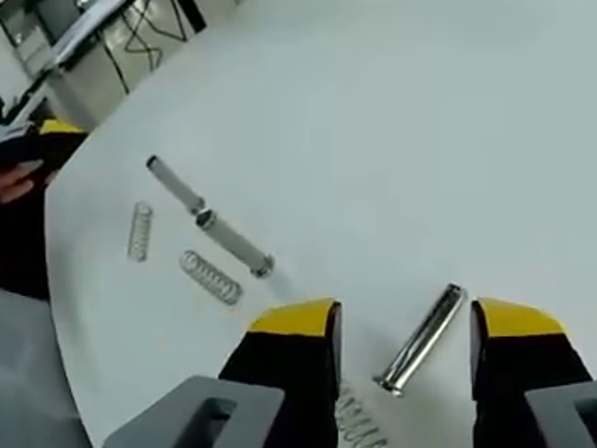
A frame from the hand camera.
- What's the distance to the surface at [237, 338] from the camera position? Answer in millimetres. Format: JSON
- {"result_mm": 207}
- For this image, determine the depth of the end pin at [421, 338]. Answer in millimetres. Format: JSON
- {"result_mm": 155}
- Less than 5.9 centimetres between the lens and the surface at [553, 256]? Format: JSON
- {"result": false}
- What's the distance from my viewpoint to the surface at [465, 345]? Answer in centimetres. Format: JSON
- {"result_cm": 14.6}
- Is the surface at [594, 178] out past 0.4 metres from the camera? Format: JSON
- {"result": false}
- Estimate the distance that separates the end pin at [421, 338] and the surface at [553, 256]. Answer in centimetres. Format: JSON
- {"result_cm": 7.6}
